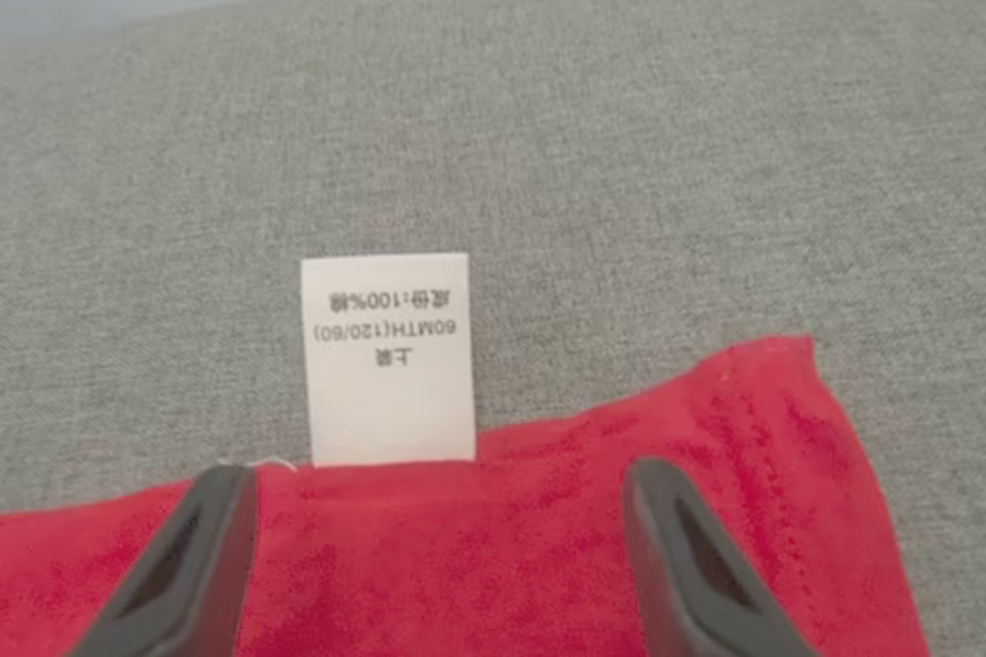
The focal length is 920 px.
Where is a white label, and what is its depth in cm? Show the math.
Location: (382, 303)
Endpoints: (383, 255), (394, 463)
Apparent size = √((394 − 383)² + (463 − 255)²) = 208 px
Physical size ≈ 3.2 cm
Distance = focal length × physical size / apparent size = 920 × 3.2 / 208 = 14.2 cm
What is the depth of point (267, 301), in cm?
17.7
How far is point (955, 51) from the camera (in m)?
0.207
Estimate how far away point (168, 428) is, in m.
0.161
